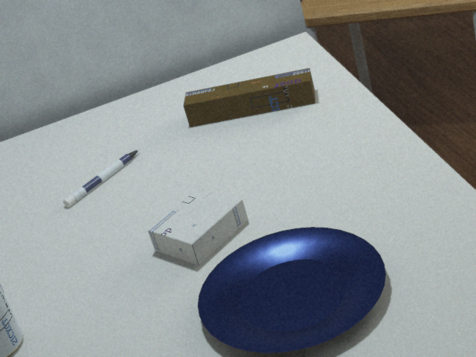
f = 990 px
The z-distance from the camera to the marker at (99, 178) is 1397 mm.
The marker at (99, 178) and the plate at (291, 289) sit about 414 mm from each other.
Along the camera's viewing axis, point (349, 104) is 1422 mm out.
The plate at (291, 289) sits 1096 mm from the camera.
From the viewpoint of this photo, the box at (198, 225) is 1195 mm away.
